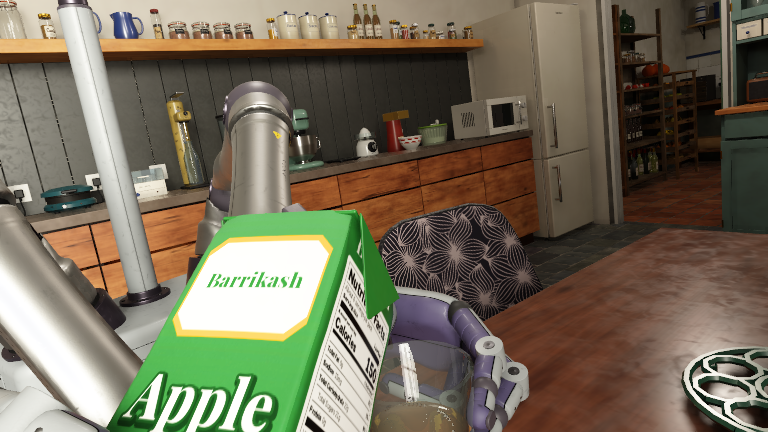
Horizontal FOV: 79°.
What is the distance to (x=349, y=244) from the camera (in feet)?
0.60

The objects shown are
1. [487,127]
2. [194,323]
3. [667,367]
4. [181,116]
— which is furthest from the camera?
[487,127]

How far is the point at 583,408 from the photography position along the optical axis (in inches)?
19.03

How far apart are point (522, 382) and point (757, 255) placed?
0.79 metres

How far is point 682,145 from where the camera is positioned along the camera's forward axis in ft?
18.63

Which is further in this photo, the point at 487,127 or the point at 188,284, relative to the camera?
the point at 487,127

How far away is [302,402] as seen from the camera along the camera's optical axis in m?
0.14

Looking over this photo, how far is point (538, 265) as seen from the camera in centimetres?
327.4

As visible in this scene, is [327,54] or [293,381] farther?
[327,54]

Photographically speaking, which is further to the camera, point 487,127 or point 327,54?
point 487,127

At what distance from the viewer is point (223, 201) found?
95.5 cm

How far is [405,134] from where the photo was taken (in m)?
3.61

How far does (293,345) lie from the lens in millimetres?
153

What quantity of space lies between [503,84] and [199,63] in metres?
2.34

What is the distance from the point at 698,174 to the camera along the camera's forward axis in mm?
5777

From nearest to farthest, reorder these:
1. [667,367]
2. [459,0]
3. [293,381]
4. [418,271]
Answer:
[293,381]
[667,367]
[418,271]
[459,0]

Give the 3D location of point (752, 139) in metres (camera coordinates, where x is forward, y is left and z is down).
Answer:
(2.761, -2.179, -0.452)

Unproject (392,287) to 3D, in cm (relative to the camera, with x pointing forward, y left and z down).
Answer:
(22.4, -0.4, 3.4)

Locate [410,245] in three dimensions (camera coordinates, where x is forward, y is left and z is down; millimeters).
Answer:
(1010, -57, 64)

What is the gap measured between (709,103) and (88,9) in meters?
7.09

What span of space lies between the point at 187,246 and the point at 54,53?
1.06 m

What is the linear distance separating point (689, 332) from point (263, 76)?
2768 mm

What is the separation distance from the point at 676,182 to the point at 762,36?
2996 millimetres
